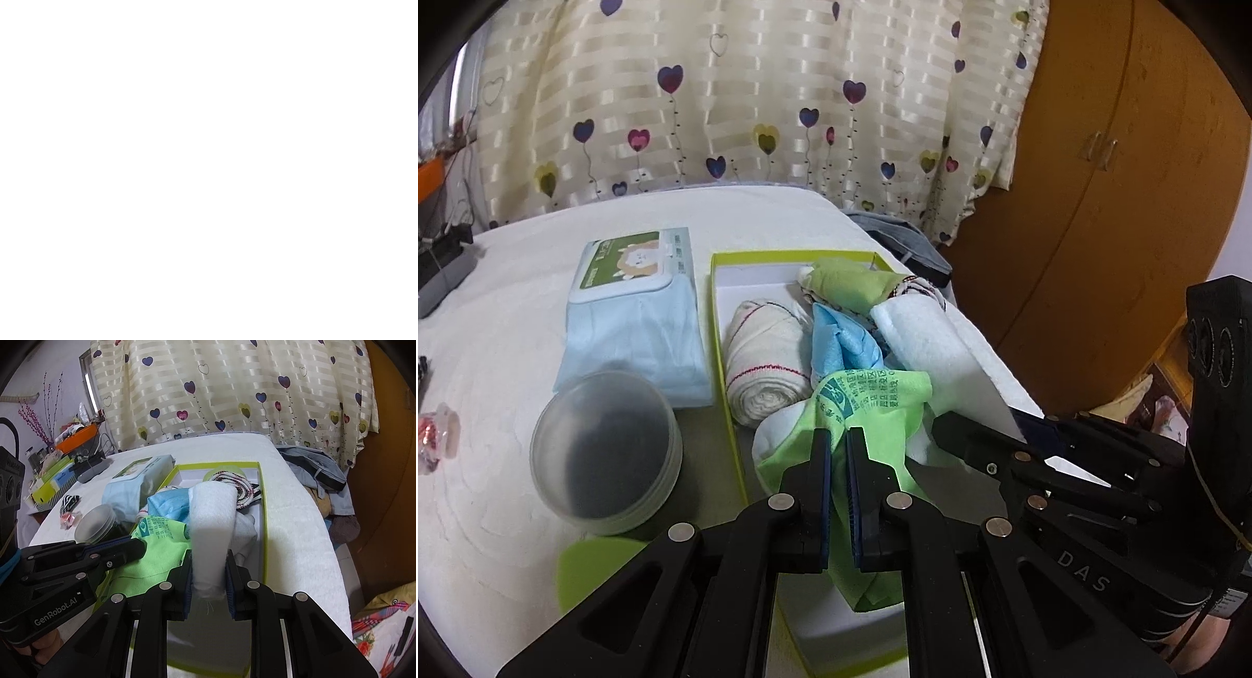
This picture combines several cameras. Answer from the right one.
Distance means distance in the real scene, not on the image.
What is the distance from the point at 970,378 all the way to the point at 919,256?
0.543m

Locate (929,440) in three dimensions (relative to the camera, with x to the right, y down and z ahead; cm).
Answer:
(4.6, 4.2, 14.8)

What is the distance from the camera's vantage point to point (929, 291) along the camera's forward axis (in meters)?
0.174

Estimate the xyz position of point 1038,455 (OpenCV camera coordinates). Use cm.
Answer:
(7.9, 3.9, 10.2)

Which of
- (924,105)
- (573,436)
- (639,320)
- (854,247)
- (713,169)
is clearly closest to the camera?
(573,436)

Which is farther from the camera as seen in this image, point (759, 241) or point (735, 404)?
point (759, 241)

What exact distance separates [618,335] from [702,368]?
0.155ft

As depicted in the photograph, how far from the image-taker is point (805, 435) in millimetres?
120

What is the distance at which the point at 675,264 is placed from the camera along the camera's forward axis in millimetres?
168

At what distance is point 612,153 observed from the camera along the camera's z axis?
0.411 meters

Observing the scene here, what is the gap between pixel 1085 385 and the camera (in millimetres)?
682

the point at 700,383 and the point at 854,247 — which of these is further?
the point at 854,247

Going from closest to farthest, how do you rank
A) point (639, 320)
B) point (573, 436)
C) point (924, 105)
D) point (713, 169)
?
point (573, 436)
point (639, 320)
point (713, 169)
point (924, 105)

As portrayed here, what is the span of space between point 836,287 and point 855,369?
89mm

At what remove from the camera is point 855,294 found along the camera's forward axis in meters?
0.190

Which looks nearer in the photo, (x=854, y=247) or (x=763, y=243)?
(x=763, y=243)

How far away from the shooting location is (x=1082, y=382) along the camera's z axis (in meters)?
0.690

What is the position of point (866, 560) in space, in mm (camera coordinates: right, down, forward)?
(8, 49, 64)

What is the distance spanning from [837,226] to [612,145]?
1.564 ft

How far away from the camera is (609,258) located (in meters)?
0.157

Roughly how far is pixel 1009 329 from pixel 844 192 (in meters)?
0.641

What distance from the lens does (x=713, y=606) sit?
4.2cm

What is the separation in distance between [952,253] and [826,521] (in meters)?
1.090
